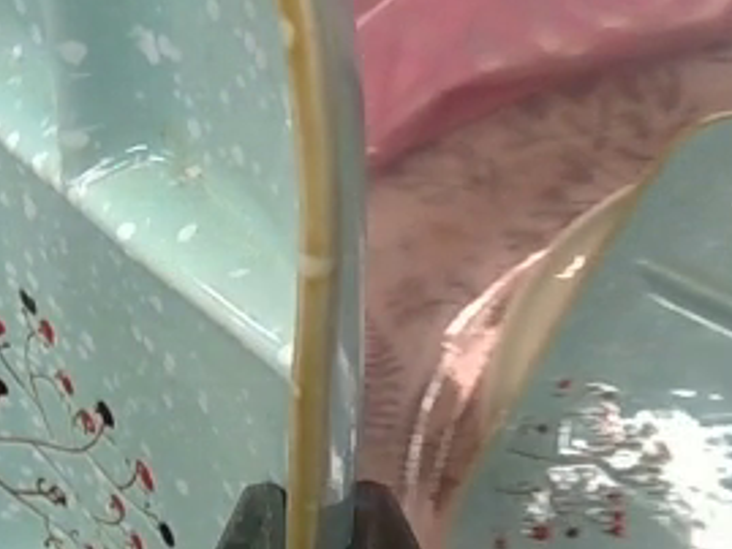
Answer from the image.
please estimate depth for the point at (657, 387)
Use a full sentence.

Looking through the camera, the point at (657, 387) is about 39.7 cm away.

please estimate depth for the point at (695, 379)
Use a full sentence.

Looking through the camera, the point at (695, 379) is about 39.3 cm away.

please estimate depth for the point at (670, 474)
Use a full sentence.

Looking through the camera, the point at (670, 474) is about 38.7 cm away.

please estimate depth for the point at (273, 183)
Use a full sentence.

Looking through the camera, the point at (273, 183) is about 14.7 cm away.

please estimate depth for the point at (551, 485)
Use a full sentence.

Looking through the camera, the point at (551, 485) is about 40.1 cm away.

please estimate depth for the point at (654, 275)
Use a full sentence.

Looking through the camera, the point at (654, 275) is about 40.0 cm away.

